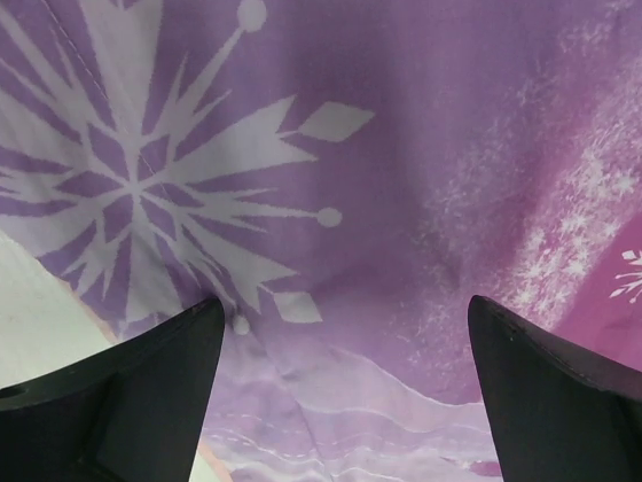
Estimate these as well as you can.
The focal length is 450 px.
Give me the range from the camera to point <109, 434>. The estimated depth of point <109, 434> from the camera is 8.1 centimetres.
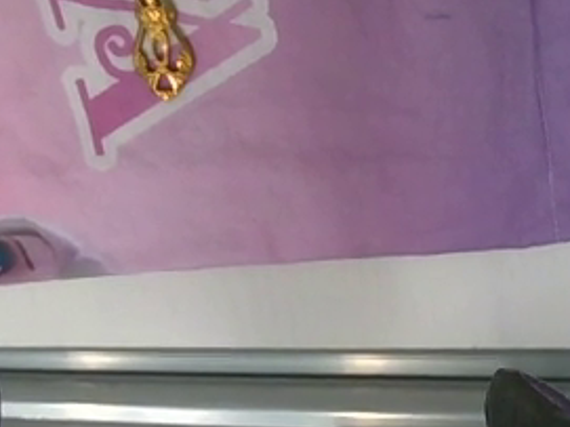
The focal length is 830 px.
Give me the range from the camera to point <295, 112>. The estimated depth of point <295, 112> from the camera is 26.8 centimetres.
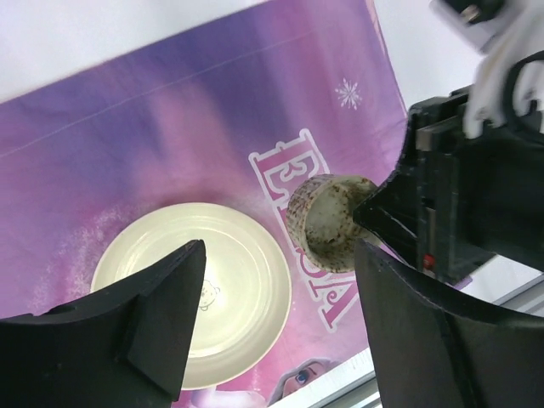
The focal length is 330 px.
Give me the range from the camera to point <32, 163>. The estimated depth of point <32, 163> from the camera is 31.1 centimetres.
